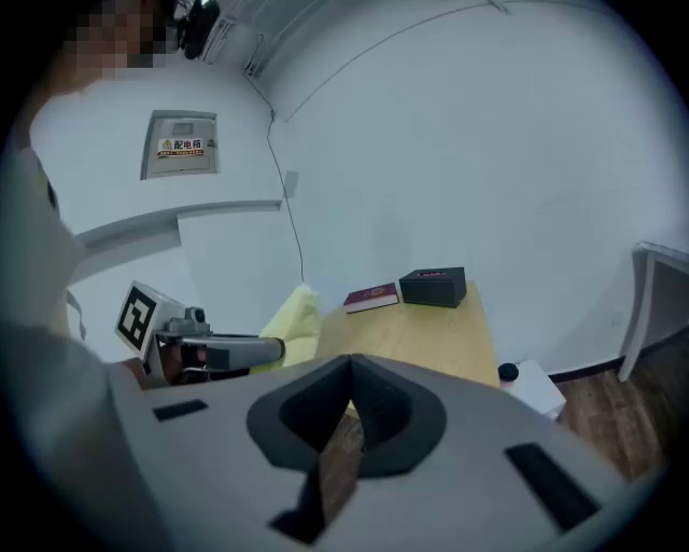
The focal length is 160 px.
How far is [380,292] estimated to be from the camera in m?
0.679

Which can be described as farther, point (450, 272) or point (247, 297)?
point (247, 297)

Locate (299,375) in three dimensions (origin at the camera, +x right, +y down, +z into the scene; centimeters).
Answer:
(-2.5, 5.1, 7.4)

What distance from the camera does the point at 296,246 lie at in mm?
1167

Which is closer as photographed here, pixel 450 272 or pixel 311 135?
pixel 450 272

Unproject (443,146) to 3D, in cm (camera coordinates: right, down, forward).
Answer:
(40.9, -55.5, 53.4)

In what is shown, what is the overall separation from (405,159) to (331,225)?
55.2 cm

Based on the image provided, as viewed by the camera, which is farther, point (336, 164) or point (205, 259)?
point (336, 164)

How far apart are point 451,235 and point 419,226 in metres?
0.149

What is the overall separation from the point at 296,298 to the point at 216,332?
34.90 inches

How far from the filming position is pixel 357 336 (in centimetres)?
48.2

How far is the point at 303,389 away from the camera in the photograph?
0.062 meters

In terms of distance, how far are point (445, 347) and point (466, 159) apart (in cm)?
71.8

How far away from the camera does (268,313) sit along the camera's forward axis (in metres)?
0.960

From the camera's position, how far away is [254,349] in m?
0.141

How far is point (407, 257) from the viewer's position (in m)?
0.764

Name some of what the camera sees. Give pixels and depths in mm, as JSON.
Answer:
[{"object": "black box", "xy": [435, 286], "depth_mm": 470}, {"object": "cloth", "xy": [290, 323], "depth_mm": 170}]

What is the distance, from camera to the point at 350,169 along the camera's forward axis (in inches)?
32.09
